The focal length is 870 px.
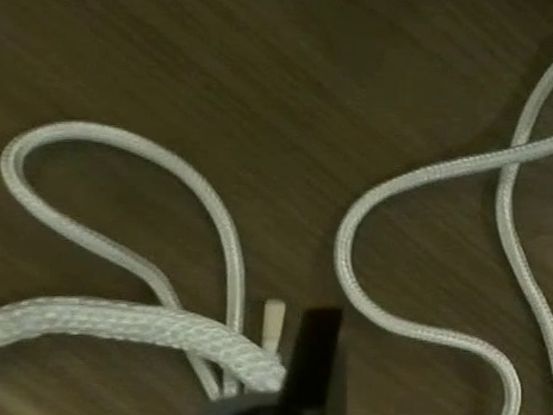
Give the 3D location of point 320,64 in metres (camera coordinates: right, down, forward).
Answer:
(0.016, -0.052, 0.319)

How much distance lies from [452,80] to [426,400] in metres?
0.13

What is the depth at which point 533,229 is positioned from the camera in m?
0.33

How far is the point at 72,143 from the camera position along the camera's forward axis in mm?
326

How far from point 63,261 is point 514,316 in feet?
0.56

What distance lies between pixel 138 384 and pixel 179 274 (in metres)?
0.04

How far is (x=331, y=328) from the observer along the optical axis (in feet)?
0.48

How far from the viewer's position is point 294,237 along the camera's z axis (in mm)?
330

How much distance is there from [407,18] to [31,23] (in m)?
0.13

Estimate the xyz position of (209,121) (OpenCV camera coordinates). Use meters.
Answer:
(-0.023, -0.031, 0.323)

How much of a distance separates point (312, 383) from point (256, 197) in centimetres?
20.2

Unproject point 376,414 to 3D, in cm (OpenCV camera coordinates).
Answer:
(3.9, 8.2, 34.2)

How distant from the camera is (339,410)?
0.14 m

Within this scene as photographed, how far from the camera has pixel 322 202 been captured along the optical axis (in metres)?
0.33

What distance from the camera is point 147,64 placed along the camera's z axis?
32.0 centimetres

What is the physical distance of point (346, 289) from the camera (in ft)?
1.06

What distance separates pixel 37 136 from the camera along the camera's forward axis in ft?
1.05

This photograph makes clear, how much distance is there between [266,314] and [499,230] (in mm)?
94
